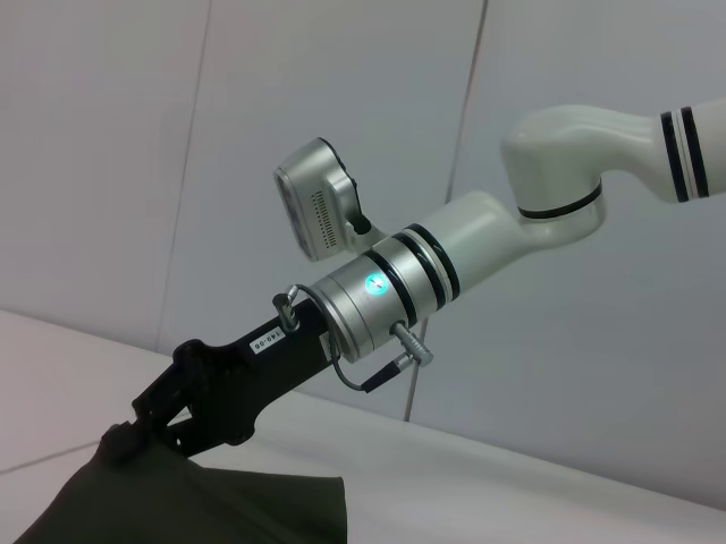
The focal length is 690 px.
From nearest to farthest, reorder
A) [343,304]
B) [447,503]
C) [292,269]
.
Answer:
[343,304]
[447,503]
[292,269]

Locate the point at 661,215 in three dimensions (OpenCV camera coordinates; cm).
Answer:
(31.7, -6.3, 72.1)

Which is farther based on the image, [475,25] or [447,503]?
[475,25]

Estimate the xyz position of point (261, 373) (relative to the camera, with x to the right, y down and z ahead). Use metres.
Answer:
(-0.060, 0.062, 0.441)

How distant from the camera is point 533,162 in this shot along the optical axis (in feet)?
1.521

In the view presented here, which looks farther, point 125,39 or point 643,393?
point 125,39

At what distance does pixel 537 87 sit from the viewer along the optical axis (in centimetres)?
75.5

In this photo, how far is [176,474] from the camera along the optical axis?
40.4 centimetres

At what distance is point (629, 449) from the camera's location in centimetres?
74.0

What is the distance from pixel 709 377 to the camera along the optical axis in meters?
0.713

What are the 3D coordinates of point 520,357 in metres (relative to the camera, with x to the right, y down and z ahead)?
(0.184, 0.091, 0.774)

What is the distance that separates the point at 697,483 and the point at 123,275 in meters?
0.734

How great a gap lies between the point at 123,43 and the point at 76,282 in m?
0.330

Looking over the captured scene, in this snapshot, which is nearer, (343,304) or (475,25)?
(343,304)

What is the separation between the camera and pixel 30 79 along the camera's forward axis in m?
0.971

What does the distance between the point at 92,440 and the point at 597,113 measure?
47.6cm

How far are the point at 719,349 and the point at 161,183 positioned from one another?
68.7cm

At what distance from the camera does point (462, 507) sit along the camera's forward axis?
60.1 cm

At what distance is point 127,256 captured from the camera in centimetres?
93.7

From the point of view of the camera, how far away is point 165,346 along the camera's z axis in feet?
3.034

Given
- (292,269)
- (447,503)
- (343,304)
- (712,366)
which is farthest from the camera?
(292,269)

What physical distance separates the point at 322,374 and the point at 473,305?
0.681 ft

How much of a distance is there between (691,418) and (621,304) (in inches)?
5.33
